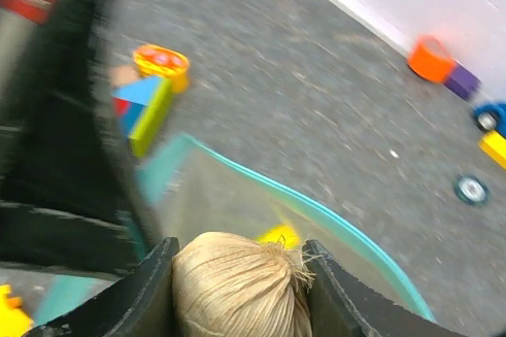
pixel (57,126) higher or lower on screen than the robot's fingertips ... higher
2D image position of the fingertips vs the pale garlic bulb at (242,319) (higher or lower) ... higher
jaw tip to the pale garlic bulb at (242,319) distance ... 4 cm
